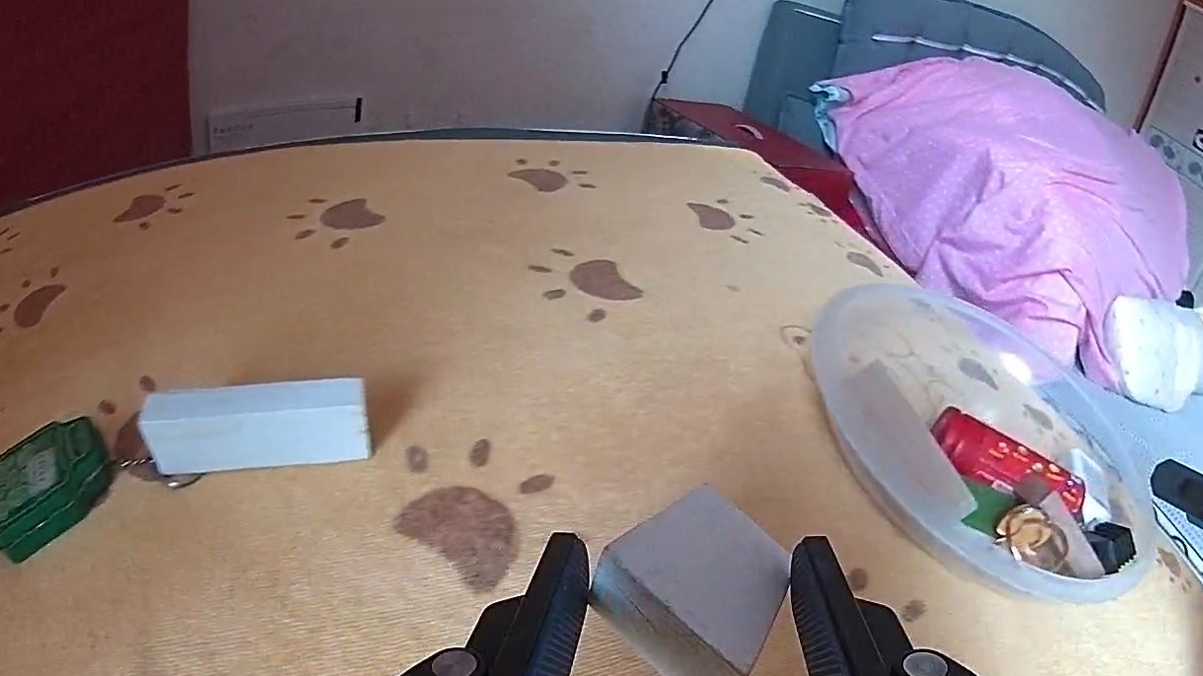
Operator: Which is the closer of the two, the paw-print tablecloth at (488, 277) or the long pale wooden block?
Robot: The long pale wooden block.
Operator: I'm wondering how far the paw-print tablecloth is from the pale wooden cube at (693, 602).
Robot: 25.0cm.
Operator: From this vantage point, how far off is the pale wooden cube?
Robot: 10.6cm.
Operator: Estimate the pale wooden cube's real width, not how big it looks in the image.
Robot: 3.5cm.
